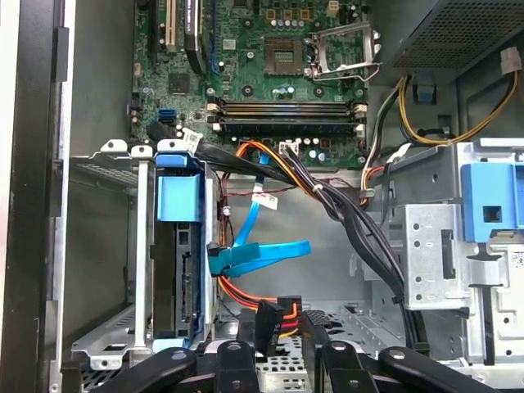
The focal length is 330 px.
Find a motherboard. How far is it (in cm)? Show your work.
Pixel: (223, 71)
Opposite edges: (133, 85), (364, 85)
Size in the image = 364 - 133 = 231 px
True size: about 24.1 cm
Depth = focal length * true size / size in the image = 330 * 24.1 / 231 = 34.4 cm
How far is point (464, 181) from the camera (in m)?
0.187
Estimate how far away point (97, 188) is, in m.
0.266
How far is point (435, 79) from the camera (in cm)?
34.3
